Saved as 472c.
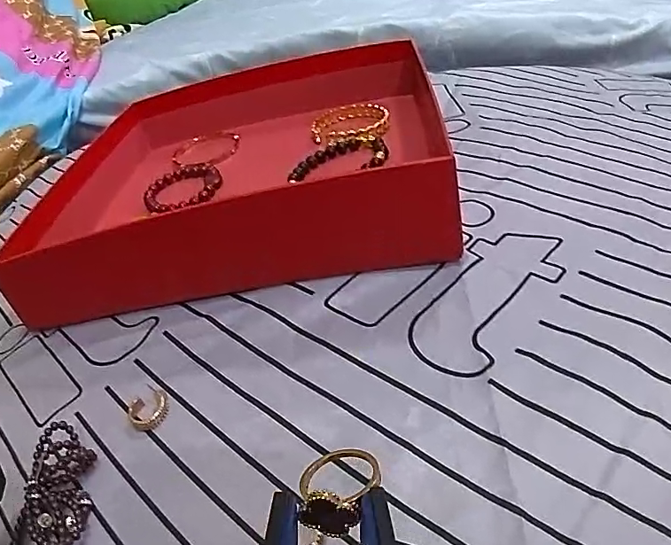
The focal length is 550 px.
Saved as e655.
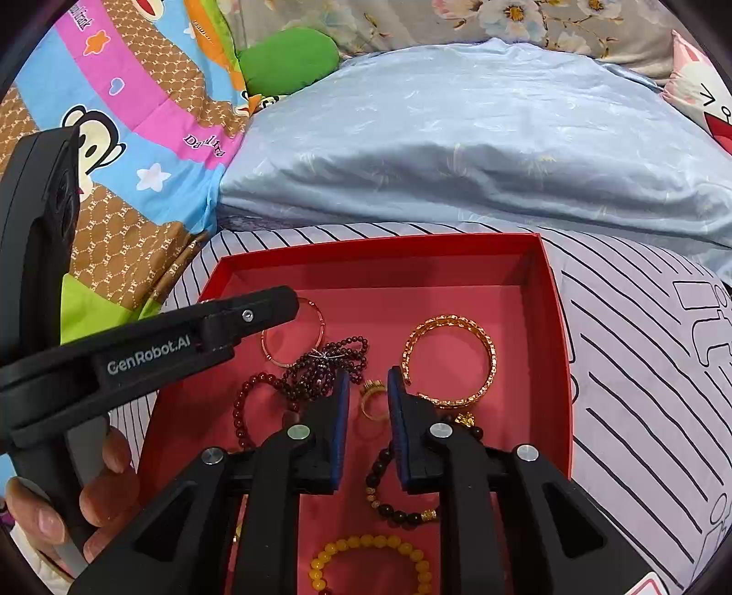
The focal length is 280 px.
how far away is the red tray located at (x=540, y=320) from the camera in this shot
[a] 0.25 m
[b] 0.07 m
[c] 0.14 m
[c] 0.14 m
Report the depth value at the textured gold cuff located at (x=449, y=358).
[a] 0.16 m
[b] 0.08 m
[a] 0.16 m
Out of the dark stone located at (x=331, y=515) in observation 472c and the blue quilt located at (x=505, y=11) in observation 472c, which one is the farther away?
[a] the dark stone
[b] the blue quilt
[b] the blue quilt
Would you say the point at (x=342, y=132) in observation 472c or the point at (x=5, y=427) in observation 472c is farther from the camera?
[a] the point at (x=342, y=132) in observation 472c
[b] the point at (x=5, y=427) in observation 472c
[a] the point at (x=342, y=132) in observation 472c
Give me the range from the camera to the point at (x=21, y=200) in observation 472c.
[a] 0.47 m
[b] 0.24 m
[a] 0.47 m
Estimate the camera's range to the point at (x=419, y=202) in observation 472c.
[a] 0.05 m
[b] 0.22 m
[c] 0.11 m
[b] 0.22 m
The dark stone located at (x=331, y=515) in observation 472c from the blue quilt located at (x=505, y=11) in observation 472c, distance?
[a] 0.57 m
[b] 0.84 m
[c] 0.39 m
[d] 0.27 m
[a] 0.57 m
